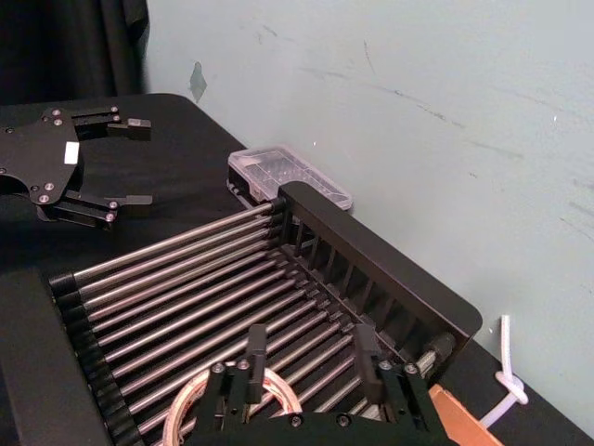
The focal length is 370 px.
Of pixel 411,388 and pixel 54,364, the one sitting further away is pixel 54,364.
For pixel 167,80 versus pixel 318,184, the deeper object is pixel 167,80.
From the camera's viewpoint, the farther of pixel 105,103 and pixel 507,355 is pixel 105,103.
